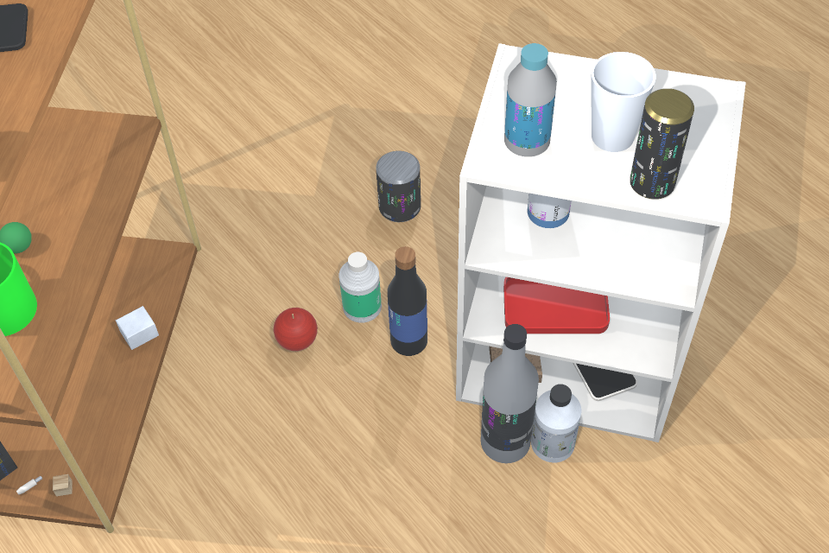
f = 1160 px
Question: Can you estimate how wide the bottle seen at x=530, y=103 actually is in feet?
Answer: 0.2 ft

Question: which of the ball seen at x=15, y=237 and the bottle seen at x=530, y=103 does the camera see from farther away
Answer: the ball

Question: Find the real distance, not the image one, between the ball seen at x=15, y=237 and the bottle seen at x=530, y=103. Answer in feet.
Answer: 2.4 ft

